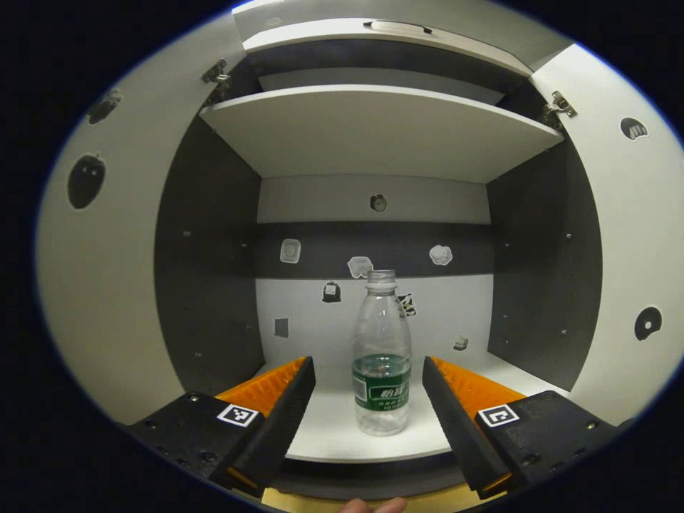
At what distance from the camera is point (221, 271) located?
11.80 inches

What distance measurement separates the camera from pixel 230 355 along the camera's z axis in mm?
288

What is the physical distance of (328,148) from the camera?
32.4cm

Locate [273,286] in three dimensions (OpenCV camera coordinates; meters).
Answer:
(-0.130, 0.064, 0.416)

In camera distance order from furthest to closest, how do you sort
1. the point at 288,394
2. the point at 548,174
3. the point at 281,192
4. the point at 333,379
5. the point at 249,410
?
the point at 281,192 → the point at 333,379 → the point at 548,174 → the point at 288,394 → the point at 249,410

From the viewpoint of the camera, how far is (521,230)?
319 millimetres

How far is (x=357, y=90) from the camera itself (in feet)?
0.603

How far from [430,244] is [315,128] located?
1.020 feet

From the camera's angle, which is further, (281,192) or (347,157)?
(281,192)

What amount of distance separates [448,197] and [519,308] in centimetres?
29.5

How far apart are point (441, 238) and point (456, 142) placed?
214 millimetres

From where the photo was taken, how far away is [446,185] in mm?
424

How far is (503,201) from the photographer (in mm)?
367

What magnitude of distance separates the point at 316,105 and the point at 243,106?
9.0 centimetres

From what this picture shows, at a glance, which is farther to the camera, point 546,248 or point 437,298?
point 437,298

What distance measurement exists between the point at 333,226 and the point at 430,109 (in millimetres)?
283

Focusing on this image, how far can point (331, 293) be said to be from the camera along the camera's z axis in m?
0.414

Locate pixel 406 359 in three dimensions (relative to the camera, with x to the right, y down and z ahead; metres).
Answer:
(0.062, 0.118, 0.200)

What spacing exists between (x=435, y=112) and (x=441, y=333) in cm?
44.3

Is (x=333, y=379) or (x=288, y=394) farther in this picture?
(x=333, y=379)

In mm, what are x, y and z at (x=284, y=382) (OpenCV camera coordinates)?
(-36, 84, 112)

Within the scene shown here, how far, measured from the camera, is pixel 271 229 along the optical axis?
1.380 feet

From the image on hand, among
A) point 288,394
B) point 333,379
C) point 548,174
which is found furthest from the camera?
point 333,379
